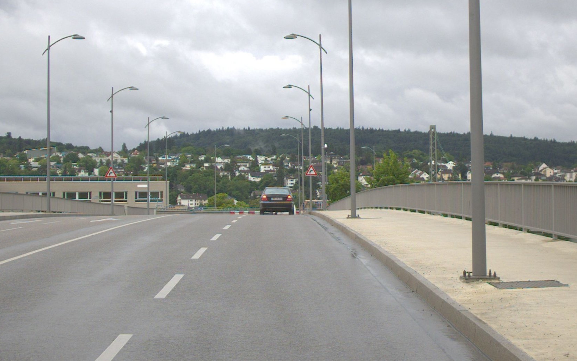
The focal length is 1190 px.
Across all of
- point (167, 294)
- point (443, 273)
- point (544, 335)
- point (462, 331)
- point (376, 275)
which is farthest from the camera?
point (376, 275)

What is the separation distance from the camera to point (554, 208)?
21004mm

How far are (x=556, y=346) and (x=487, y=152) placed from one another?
6315 mm

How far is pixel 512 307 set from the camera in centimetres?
985

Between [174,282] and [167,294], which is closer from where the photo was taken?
[167,294]

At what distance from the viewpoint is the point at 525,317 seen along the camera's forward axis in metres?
9.11

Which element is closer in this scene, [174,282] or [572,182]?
[174,282]

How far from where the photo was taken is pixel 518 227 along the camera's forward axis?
2413 centimetres

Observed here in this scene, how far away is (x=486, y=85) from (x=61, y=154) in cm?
4637

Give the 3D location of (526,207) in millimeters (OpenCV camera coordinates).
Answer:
(4701, 522, 23442)

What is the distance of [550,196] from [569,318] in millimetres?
12495

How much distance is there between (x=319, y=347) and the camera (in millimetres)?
8539

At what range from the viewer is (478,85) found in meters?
13.6

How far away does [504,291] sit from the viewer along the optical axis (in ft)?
37.4

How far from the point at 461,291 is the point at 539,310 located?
1.81 m

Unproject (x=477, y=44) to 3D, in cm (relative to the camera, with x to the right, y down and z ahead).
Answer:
(217, -155, 1366)

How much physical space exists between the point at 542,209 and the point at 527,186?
1.21 metres

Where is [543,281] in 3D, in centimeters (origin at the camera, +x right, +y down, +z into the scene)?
(262, 103, 1220)

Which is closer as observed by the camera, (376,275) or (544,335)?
(544,335)

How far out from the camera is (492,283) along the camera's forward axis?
12.4 m

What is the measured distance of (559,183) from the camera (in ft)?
67.2

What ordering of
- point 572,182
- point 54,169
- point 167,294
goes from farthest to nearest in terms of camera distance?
point 54,169 > point 572,182 > point 167,294

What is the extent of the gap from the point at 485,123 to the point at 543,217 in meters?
8.62
